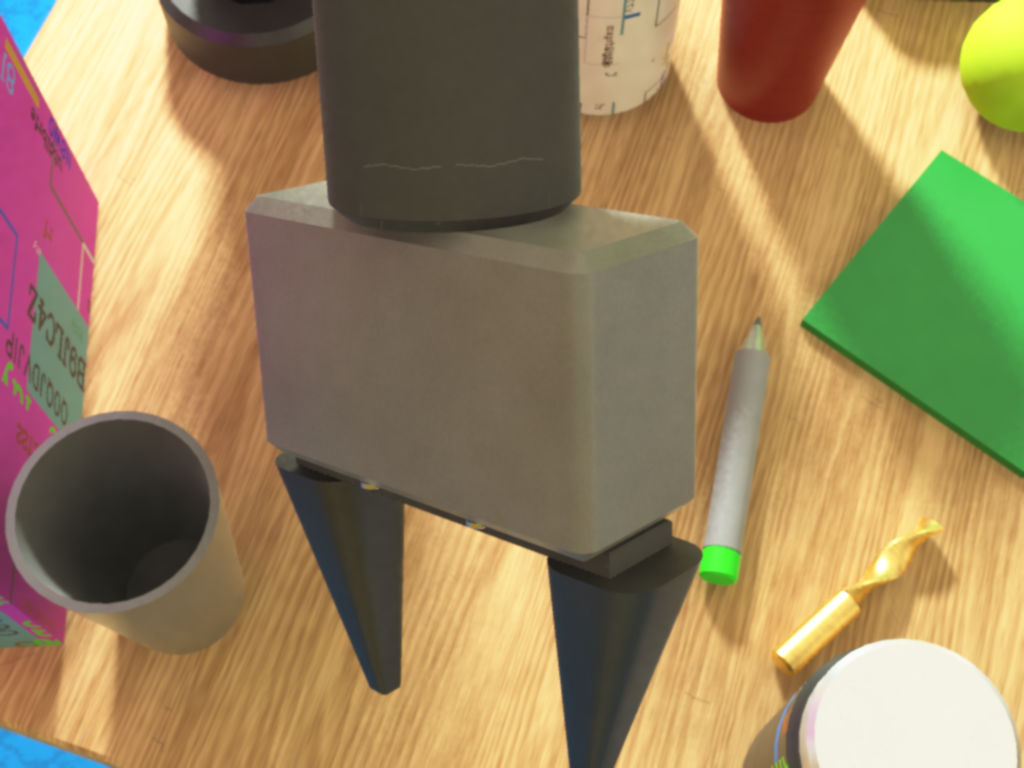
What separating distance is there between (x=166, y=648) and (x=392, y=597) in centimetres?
18.7

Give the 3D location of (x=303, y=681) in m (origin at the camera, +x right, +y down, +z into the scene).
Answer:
(-0.079, 0.112, 0.522)

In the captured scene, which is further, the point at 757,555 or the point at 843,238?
the point at 843,238

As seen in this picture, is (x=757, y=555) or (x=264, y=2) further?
(x=264, y=2)

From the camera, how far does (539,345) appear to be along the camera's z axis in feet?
0.867

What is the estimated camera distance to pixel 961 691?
403 mm

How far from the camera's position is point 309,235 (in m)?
0.303

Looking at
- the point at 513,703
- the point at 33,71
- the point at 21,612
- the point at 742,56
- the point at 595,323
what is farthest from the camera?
the point at 33,71

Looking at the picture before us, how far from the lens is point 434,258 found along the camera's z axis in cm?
27.8

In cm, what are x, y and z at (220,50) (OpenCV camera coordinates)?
(-12.8, -14.7, 60.7)

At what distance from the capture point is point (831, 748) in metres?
0.397

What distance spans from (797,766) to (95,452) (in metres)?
0.250

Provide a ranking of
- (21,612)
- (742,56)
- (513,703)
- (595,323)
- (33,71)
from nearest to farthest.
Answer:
(595,323) → (21,612) → (513,703) → (742,56) → (33,71)

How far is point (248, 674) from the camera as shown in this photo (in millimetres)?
523

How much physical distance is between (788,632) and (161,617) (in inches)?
9.23

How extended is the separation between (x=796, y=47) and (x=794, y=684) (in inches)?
10.01

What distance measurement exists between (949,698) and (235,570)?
0.814 ft

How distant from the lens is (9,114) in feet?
1.619

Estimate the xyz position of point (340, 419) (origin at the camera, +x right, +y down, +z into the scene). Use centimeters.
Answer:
(-3.9, 0.8, 31.3)

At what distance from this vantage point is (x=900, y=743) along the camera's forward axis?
39.8cm

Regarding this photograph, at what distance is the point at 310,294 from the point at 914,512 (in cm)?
32.4

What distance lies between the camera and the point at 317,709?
518 mm
